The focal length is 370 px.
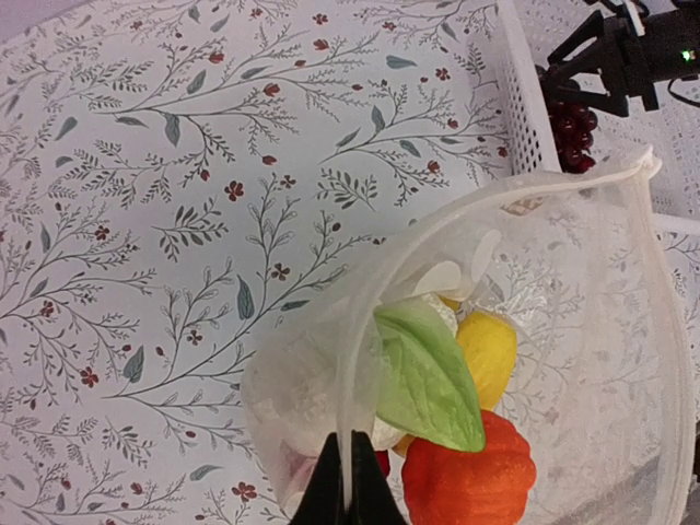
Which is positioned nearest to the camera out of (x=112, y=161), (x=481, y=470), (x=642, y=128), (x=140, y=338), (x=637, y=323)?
(x=481, y=470)

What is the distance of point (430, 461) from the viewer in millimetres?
162

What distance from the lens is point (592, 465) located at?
0.28 metres

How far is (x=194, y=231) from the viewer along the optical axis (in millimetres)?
288

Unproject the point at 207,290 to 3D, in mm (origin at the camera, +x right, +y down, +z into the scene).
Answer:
(-110, 26, 281)

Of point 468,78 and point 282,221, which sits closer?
point 282,221

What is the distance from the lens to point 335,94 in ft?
1.06

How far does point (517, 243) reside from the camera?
32.4 cm

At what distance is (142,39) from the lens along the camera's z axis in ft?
1.04

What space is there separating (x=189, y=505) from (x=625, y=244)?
1.631ft

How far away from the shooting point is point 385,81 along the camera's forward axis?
33.1 centimetres

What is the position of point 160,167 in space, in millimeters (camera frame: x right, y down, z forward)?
(-164, -79, 295)

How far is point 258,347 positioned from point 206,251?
3.45 inches

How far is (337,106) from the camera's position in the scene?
32.0cm

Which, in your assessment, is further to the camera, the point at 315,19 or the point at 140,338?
the point at 315,19

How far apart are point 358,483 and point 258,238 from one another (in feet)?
0.80

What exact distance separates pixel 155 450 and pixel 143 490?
4.4 cm
